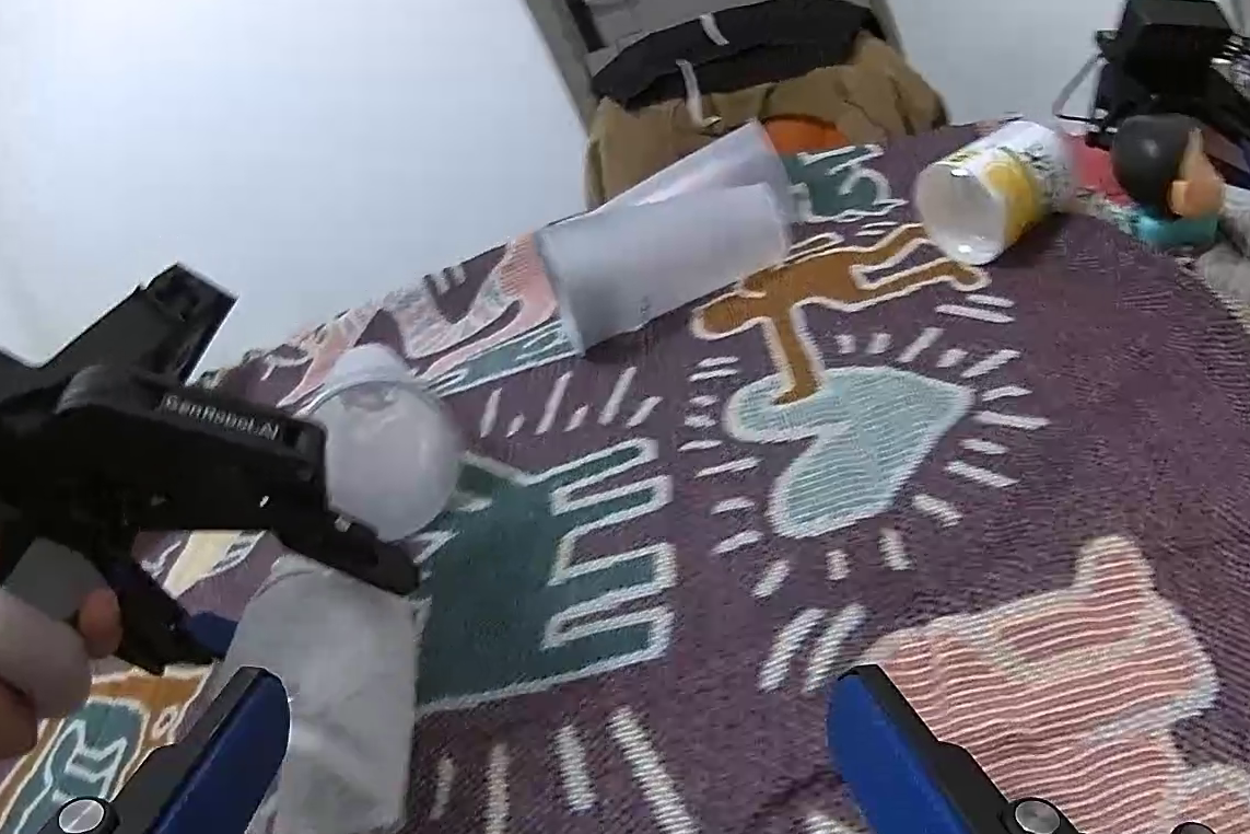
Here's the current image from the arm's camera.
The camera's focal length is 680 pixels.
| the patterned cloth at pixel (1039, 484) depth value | 188 mm |
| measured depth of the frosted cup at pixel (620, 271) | 370 mm |
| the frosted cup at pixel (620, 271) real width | 65 mm |
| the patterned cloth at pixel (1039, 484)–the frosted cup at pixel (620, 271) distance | 253 mm |
